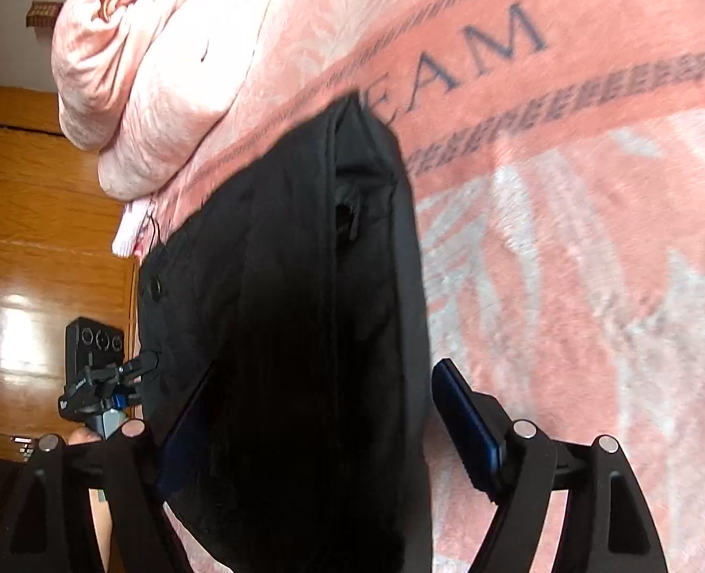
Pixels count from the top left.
Input: Which has the larger depth value, the spot at (x=294, y=97) or the spot at (x=521, y=227)?
Output: The spot at (x=294, y=97), I'd say.
Input: Estimate the camera's range to the spot at (x=65, y=210).
Output: Around 142.0 centimeters.
Input: Depth reading at the spot at (x=603, y=243)?
Output: I'd estimate 8.5 centimeters.
Input: Give the depth of the spot at (x=389, y=273) relative to the camera.
Output: That's 13.1 centimeters.
Input: Less than 7 centimeters between the lens and the spot at (x=508, y=201)? True or false?
Output: false
Input: How far is the spot at (x=448, y=252) from me, looking through this camera?
Output: It's about 13.3 centimeters away.
